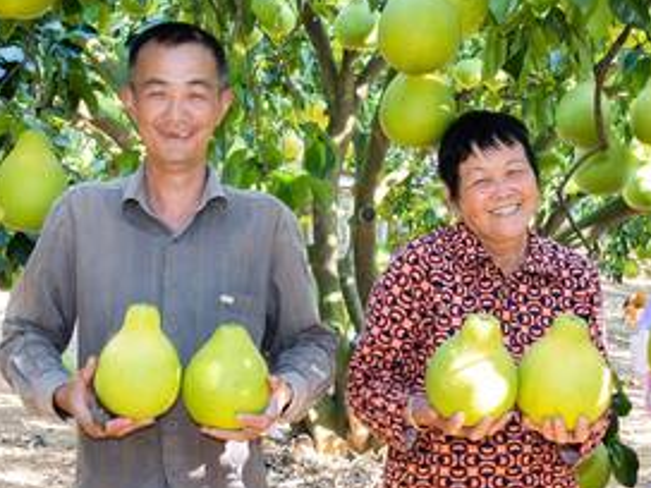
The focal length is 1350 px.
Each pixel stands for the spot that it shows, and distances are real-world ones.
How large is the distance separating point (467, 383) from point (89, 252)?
0.81 m

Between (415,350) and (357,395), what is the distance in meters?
0.16

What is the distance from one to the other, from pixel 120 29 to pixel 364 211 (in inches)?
70.1

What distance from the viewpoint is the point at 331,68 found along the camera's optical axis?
6276mm

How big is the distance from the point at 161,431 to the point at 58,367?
0.24 m

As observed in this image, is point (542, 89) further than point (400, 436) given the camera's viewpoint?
Yes

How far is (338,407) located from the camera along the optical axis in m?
7.26

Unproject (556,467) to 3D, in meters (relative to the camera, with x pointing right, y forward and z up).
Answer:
(0.51, 2.97, -0.49)

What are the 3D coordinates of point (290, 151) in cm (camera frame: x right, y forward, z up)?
(-14, 553, 37)

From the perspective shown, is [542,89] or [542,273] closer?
[542,273]

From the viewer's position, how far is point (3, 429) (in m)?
8.47

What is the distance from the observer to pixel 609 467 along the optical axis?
3.42 meters

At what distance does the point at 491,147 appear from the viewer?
291 cm

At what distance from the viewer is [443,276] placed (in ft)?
9.80

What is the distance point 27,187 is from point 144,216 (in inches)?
9.6

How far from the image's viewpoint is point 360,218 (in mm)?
6727

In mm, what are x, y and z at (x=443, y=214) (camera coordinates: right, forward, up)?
(734, 8326, 185)

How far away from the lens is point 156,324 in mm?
2486

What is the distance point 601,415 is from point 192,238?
90 centimetres

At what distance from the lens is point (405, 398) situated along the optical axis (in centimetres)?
290
